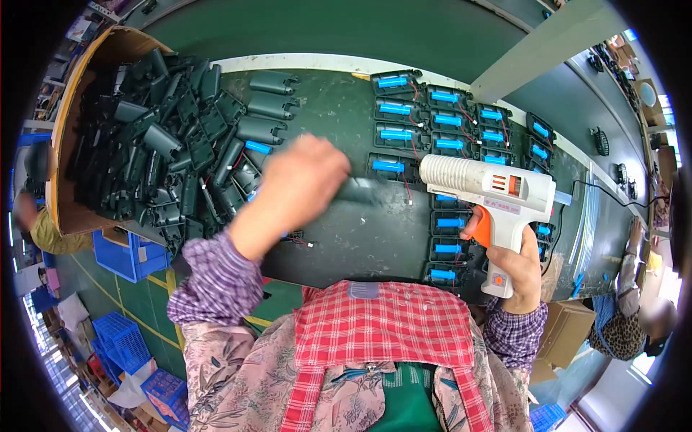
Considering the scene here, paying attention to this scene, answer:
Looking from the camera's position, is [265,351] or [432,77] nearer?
[265,351]

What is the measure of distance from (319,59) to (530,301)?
533 mm

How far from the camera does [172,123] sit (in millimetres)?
305

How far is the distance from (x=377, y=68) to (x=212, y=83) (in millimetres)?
338

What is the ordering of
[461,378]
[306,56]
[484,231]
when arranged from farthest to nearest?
[306,56] → [484,231] → [461,378]

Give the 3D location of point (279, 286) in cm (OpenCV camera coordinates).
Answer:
(-37.7, 34.0, 111.2)

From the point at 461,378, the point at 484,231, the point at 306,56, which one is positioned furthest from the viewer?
the point at 306,56

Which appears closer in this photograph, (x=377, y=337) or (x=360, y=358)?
(x=360, y=358)

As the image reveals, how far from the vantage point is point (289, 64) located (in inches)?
13.35

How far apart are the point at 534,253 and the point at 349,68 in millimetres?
418

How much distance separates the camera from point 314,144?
24.3 centimetres

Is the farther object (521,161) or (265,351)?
(521,161)

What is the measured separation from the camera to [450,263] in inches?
14.56

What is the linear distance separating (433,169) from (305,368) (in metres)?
0.268

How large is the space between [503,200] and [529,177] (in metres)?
0.042

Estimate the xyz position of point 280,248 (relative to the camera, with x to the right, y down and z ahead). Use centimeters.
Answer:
(-12.4, 4.7, 38.5)

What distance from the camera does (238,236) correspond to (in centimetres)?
23.1

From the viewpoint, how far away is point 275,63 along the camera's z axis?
338 millimetres

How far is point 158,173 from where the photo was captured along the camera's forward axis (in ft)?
1.020

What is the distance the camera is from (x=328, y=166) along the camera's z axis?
0.789ft

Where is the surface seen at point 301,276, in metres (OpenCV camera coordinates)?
(-0.088, 0.097, 0.389)

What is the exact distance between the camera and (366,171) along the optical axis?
0.356 meters

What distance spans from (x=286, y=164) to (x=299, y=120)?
16.4 cm
